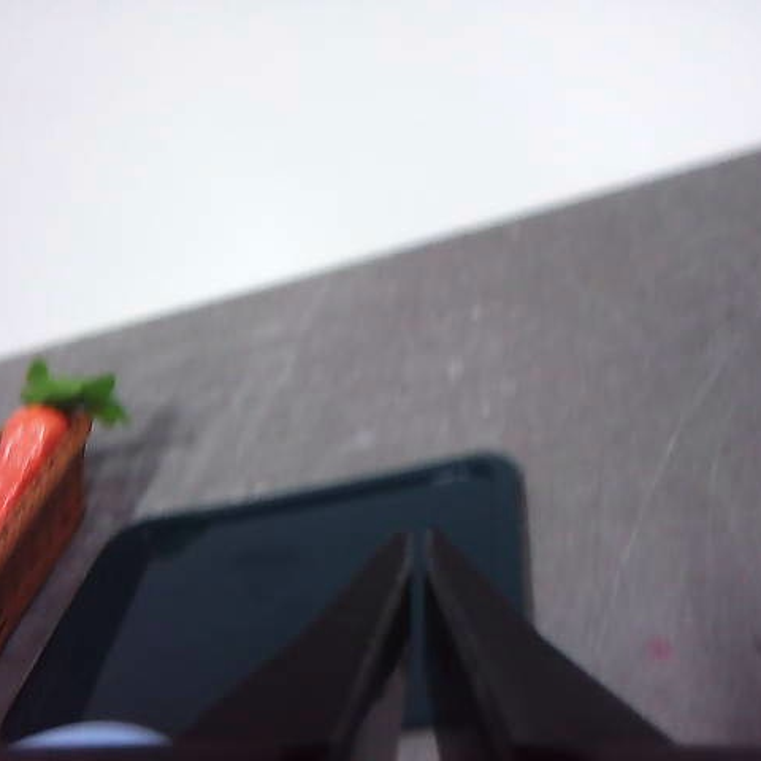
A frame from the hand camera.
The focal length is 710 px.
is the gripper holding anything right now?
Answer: No, there's nothing visible between the gripper fingers.
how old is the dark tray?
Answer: Can't tell from a photo.
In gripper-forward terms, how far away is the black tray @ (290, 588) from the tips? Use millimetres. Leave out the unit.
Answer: 210
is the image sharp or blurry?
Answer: Blurry, soft focus.
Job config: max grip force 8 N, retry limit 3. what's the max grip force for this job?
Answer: The max grip force is 8 N.
